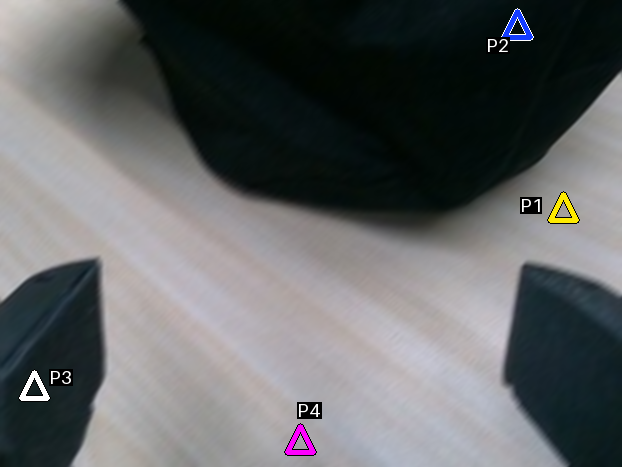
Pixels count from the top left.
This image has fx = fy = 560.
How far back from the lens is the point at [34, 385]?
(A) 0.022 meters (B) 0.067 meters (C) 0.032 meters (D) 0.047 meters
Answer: (B)
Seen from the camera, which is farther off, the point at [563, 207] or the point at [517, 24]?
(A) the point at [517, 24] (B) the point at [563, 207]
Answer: (B)
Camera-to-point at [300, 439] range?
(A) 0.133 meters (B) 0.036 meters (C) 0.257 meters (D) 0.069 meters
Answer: (A)
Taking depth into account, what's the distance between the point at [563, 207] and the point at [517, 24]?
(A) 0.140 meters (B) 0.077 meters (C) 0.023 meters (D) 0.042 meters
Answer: (B)
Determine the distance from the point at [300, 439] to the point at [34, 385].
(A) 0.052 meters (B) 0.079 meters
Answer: (B)
